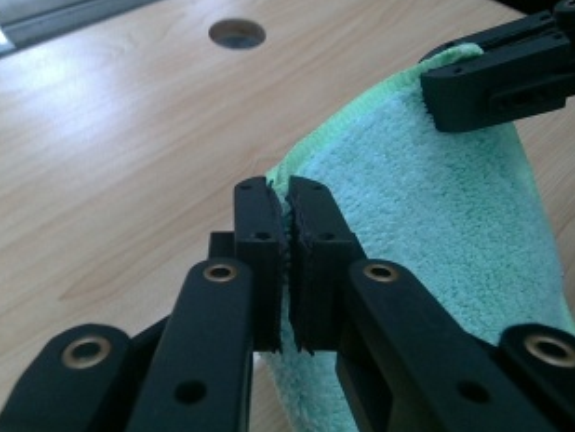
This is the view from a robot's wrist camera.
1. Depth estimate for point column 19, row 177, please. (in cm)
23.0
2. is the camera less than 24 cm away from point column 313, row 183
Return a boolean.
true
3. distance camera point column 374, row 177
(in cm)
13.2
